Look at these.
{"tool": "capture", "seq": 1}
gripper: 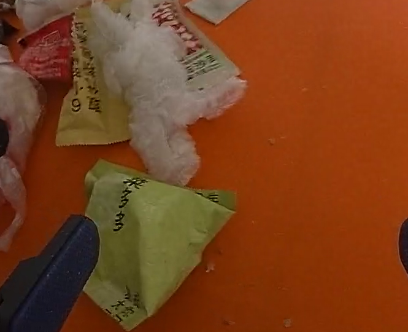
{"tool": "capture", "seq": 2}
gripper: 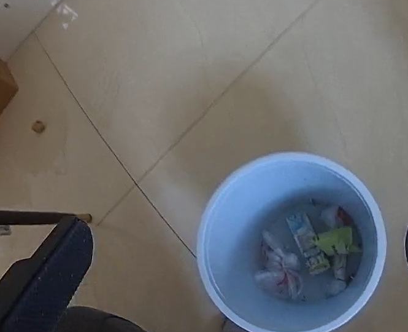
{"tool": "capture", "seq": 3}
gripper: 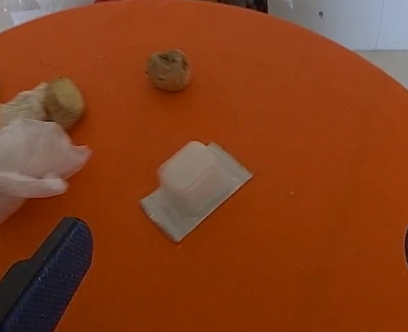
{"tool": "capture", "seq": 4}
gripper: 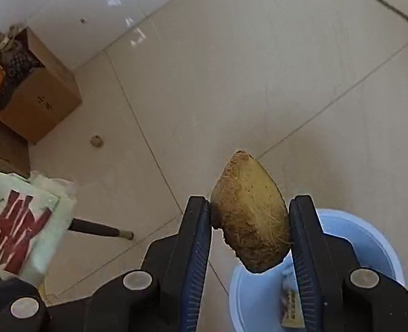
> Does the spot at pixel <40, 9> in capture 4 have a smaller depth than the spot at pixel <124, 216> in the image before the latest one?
no
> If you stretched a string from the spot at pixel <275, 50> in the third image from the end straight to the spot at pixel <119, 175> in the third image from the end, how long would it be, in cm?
47.1 centimeters
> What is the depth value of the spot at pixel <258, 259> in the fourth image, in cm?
11.4 centimeters
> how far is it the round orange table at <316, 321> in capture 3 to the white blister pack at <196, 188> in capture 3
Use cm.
7.5 centimeters
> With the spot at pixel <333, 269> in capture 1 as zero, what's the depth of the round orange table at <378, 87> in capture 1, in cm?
2.8 centimeters
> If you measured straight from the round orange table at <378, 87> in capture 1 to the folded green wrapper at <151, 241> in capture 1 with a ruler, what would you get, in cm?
12.1 centimeters
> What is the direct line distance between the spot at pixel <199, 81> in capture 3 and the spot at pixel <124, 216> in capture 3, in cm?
8.8 centimeters
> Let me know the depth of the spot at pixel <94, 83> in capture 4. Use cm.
125.8 centimeters
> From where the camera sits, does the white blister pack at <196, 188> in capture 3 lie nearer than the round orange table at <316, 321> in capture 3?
no
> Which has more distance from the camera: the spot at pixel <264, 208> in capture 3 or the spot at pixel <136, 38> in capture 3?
the spot at pixel <136, 38> in capture 3
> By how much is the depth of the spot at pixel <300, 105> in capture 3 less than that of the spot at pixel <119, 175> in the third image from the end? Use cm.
70.6 centimeters
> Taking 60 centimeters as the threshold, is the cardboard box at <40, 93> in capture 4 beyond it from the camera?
yes
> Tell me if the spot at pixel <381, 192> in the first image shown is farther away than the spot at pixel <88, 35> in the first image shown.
no
